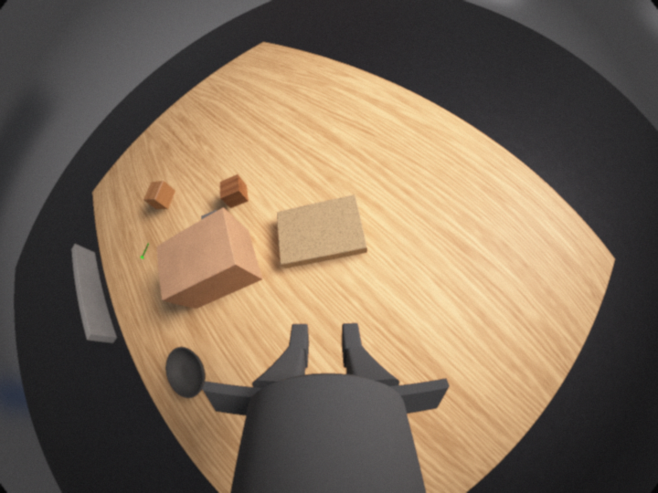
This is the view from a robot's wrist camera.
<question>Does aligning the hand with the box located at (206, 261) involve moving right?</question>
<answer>No.</answer>
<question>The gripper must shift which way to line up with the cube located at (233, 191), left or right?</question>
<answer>Left.</answer>
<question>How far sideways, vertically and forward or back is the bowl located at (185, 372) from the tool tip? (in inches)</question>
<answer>Left 9.2 inches, then down 8.5 inches, then forward 4.5 inches.</answer>
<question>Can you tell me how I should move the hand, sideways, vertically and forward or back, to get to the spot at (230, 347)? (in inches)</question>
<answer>Left 5.7 inches, then down 6.6 inches, then forward 5.6 inches.</answer>
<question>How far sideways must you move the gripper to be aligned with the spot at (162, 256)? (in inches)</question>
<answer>Left 9.6 inches.</answer>
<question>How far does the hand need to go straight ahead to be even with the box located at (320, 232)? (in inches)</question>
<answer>Approx. 8.6 inches.</answer>
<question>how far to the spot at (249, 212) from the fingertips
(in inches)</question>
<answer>Approx. 12.6 inches.</answer>
